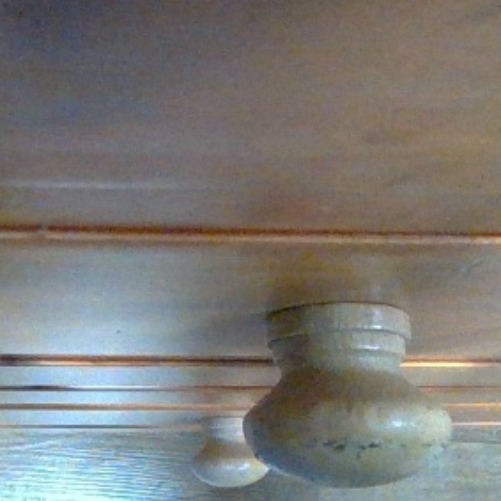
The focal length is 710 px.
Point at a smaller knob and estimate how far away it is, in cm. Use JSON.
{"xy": [229, 464], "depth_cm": 22.1}
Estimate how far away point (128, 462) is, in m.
0.387
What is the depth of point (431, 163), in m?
0.056
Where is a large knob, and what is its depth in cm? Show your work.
Position in the image: (346, 397)
Edges: (347, 303), (347, 485)
Size in the image = 485 - 303 = 182 px
Real size ≈ 2.2 cm
Distance = focal length · real size / size in the image = 710 · 2.2 / 182 = 8.6 cm
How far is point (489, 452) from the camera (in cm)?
39.4
